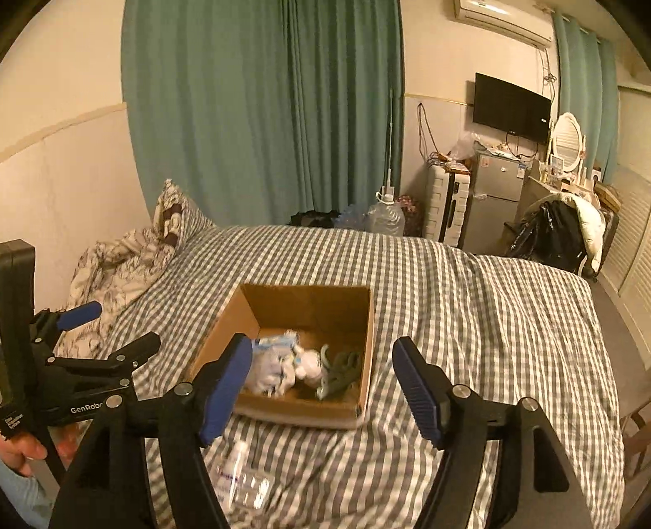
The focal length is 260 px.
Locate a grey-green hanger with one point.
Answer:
(339,371)

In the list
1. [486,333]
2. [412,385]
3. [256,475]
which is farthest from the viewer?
[486,333]

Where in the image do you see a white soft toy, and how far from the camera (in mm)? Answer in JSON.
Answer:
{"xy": [308, 362], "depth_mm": 334}

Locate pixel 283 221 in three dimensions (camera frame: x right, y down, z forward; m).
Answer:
(-0.352, -0.356, 2.112)

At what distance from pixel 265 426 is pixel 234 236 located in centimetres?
55.7

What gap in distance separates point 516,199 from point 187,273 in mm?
2031

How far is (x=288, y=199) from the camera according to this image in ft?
7.05

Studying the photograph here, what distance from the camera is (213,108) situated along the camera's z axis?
102.5cm

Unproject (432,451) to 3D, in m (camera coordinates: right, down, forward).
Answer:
(0.147, 0.253, 0.260)

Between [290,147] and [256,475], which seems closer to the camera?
[256,475]

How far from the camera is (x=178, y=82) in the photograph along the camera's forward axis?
77.7 centimetres

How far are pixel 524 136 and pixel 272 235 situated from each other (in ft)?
7.08

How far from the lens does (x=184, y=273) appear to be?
0.59m

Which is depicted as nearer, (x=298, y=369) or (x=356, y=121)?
(x=298, y=369)

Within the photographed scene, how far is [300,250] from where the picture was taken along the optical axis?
2.089 ft

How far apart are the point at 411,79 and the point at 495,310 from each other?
198.3 centimetres

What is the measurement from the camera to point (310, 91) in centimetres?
183.3

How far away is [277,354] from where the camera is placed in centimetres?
31.6

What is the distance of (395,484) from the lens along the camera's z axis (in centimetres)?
19.7

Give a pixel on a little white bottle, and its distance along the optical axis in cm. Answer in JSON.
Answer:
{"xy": [235, 454], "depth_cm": 27.4}
